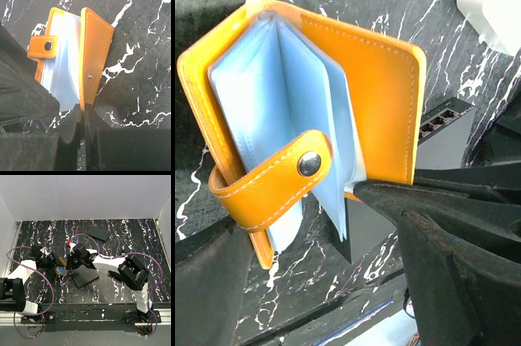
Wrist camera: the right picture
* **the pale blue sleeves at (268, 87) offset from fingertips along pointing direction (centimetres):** 2
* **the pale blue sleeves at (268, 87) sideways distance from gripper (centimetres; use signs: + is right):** -2
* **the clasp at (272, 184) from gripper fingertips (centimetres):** 5
